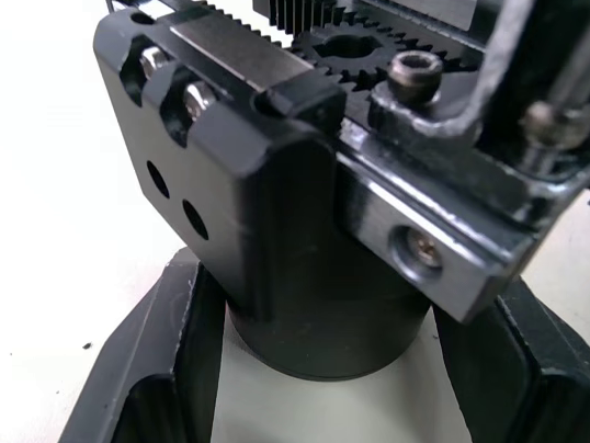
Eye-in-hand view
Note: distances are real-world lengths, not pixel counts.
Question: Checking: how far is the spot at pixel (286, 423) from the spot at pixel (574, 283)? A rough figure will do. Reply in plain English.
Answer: The 3D distance between the spot at pixel (286, 423) and the spot at pixel (574, 283) comes to 78 millimetres.

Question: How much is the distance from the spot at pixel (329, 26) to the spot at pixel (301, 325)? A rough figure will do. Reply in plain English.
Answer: The 3D distance between the spot at pixel (329, 26) and the spot at pixel (301, 325) comes to 49 millimetres.

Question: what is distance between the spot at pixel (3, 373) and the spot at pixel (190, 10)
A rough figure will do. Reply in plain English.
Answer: The estimated distance from the spot at pixel (190, 10) to the spot at pixel (3, 373) is 81 millimetres.

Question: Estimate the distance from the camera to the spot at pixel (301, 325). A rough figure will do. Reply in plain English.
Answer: The z-distance from the camera to the spot at pixel (301, 325) is 73 millimetres.

